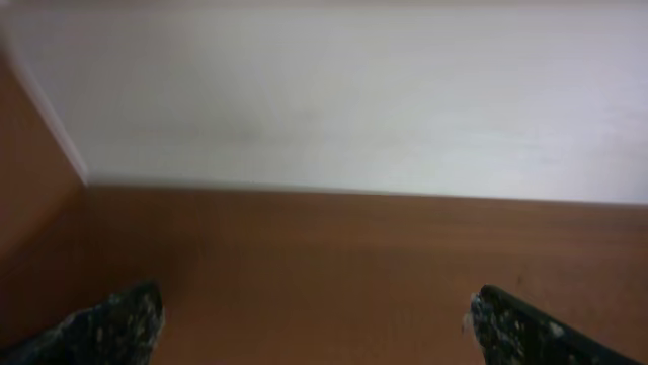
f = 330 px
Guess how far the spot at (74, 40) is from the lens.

558 mm, roughly.

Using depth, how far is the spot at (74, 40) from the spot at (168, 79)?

163 mm

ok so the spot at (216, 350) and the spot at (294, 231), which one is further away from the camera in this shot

My answer is the spot at (294, 231).

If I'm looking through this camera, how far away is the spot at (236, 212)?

Roughly 656 mm from the viewpoint.

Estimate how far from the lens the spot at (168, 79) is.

Roughly 587 mm from the viewpoint.

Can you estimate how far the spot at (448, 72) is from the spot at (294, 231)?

About 383 mm.

